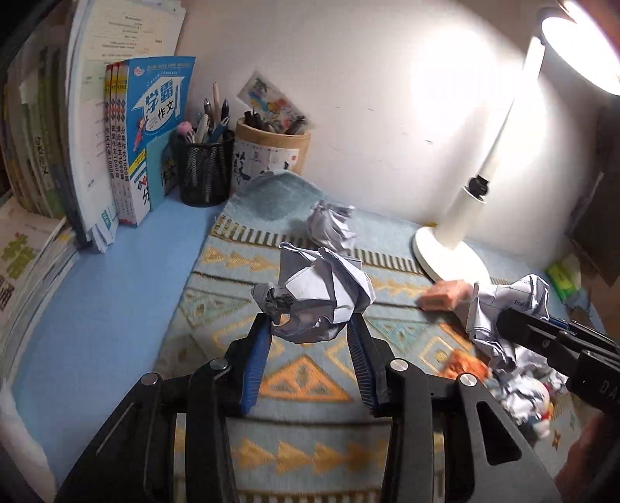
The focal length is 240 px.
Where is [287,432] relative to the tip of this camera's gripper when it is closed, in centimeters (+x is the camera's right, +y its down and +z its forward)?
(-1.4, 9.0, 0.5)

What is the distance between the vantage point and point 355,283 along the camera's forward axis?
11.1 cm

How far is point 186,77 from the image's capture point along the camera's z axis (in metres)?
0.220

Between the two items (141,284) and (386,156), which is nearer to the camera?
(141,284)

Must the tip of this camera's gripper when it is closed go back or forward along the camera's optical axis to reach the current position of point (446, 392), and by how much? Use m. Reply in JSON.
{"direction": "back", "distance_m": 0.070}

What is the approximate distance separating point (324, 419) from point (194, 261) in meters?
0.195

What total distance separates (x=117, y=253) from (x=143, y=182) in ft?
0.305

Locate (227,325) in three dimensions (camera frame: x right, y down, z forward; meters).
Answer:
(-0.068, 0.058, 0.189)

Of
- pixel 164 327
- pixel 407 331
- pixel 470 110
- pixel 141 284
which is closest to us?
pixel 164 327

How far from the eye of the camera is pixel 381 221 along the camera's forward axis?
14.46 inches

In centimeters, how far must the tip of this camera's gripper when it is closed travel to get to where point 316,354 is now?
7.5

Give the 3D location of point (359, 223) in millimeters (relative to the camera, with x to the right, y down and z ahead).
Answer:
(77, -51, 348)

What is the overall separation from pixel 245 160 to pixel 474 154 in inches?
13.99

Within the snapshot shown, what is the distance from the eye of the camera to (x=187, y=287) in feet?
0.672

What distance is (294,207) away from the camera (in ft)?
1.024

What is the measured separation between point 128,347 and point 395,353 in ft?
0.786

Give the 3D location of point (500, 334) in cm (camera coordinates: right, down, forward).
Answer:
(21.7, 8.6, 19.0)

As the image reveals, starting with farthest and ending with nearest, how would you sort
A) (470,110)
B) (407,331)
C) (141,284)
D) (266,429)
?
(470,110), (407,331), (141,284), (266,429)

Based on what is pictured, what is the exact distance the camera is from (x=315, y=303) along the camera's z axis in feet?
0.341

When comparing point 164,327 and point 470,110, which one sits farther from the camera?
point 470,110

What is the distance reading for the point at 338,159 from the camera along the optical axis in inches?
12.83

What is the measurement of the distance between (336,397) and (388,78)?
1.220 ft

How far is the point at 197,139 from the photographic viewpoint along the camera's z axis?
238mm

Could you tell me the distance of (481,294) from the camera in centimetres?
21.6

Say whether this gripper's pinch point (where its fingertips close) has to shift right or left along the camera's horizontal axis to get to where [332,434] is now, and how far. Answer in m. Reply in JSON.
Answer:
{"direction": "right", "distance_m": 0.019}

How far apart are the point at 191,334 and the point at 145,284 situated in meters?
0.076

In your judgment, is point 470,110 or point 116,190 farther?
point 470,110
